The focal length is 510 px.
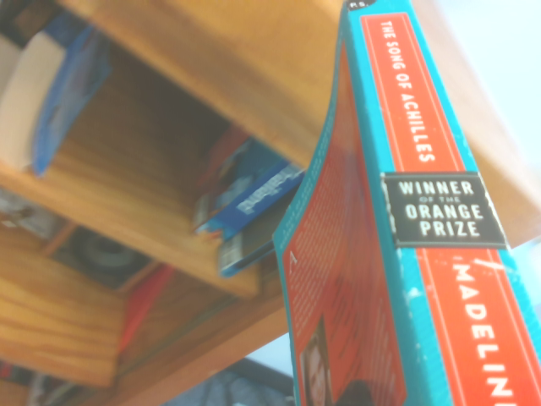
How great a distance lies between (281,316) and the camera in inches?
22.67

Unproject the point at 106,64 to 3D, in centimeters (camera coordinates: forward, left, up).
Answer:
(57.8, 18.4, 14.9)

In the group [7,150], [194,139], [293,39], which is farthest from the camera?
[194,139]

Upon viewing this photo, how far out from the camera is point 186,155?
0.649m

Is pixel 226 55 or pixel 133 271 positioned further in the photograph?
pixel 133 271

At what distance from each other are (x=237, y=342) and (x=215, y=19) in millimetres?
427

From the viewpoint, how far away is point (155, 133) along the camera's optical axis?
62.9 centimetres

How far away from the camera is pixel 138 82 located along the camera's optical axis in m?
0.653

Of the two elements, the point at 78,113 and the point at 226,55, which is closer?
the point at 226,55

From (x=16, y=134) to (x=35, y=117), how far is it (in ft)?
0.076

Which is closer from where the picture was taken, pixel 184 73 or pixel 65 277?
pixel 184 73

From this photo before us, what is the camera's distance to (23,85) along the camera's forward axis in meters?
0.444

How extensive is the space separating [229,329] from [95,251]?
31.1cm

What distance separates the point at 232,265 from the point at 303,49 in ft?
1.016

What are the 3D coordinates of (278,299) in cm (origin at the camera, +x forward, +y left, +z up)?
(57.4, -0.8, -11.4)

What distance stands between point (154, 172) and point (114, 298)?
0.361 m

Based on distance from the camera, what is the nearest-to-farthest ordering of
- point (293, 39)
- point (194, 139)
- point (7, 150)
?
point (293, 39) → point (7, 150) → point (194, 139)

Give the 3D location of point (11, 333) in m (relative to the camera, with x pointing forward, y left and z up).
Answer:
(0.725, 0.364, -0.190)

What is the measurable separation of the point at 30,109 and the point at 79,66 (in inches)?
2.44

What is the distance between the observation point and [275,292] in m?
0.582

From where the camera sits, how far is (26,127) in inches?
18.08

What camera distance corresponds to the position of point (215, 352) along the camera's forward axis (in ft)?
2.055

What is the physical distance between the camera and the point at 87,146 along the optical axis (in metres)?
0.545
